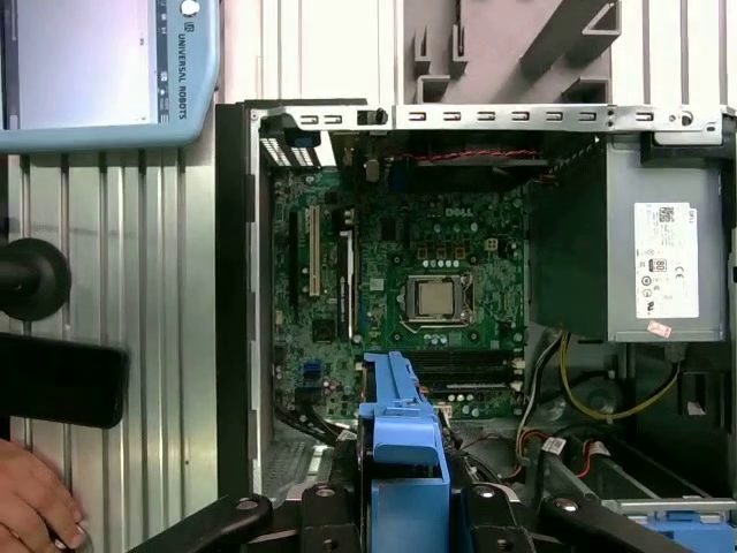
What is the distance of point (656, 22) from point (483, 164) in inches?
12.97

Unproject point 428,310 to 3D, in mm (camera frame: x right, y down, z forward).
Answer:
(59, 26, 438)

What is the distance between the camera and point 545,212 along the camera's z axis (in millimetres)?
413

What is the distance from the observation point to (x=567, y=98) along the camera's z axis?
445 millimetres

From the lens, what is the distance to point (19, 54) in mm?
432

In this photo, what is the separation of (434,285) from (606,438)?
0.21 meters

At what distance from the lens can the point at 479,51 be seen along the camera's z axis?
1.489 feet

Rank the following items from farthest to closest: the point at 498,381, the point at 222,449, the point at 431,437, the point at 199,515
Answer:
the point at 498,381 → the point at 222,449 → the point at 431,437 → the point at 199,515

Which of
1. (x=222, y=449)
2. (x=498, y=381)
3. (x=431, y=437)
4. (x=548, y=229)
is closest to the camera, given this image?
(x=431, y=437)

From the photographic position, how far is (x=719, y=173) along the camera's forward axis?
0.994 feet

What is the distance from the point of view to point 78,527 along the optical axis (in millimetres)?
450

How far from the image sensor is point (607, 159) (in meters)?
0.30

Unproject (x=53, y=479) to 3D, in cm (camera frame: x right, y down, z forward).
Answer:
(-31.2, 19.6, 44.9)

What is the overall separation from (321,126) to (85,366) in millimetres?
349

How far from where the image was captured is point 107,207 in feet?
1.51

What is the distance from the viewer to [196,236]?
0.46m

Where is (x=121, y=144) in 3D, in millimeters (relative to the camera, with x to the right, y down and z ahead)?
(-231, -130, 427)

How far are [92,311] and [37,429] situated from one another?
133 mm

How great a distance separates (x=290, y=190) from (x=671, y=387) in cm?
38.3

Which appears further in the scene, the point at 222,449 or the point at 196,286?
the point at 196,286

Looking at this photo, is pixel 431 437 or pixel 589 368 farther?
pixel 589 368

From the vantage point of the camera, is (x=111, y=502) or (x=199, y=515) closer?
(x=199, y=515)

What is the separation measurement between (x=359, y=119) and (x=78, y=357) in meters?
0.37
